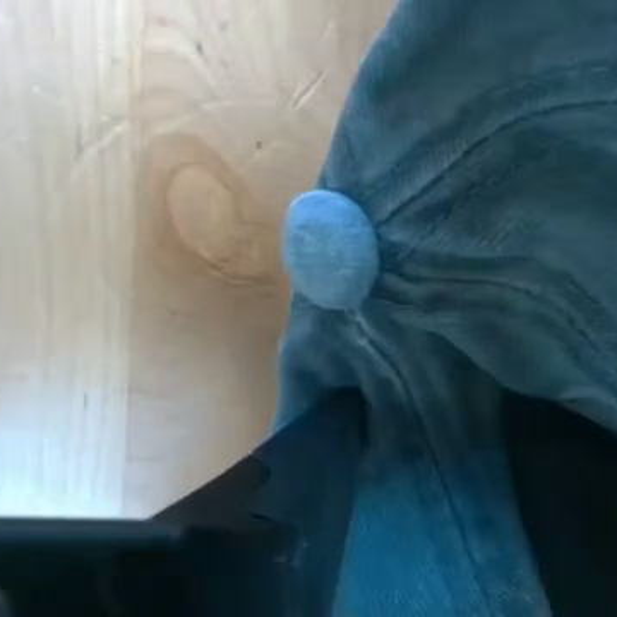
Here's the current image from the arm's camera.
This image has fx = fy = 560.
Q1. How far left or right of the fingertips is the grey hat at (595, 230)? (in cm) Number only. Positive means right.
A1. 2.3

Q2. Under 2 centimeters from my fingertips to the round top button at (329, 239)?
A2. No

